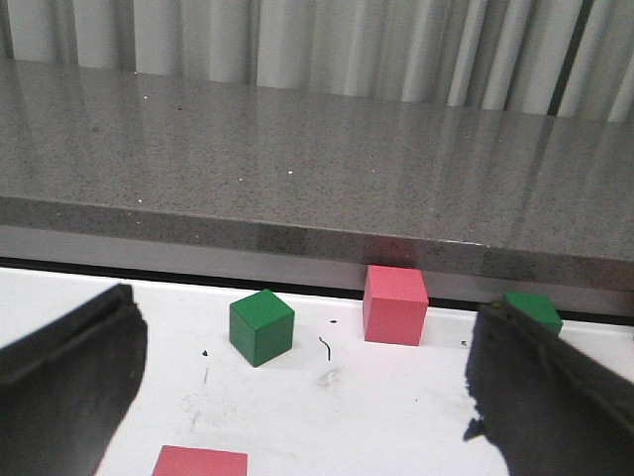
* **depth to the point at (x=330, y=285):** 0.588 m
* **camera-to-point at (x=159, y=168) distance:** 0.653 m
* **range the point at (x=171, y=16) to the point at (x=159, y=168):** 0.547 m
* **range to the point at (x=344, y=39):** 1.051 m
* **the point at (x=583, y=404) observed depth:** 0.071 m
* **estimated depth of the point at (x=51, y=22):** 1.078 m
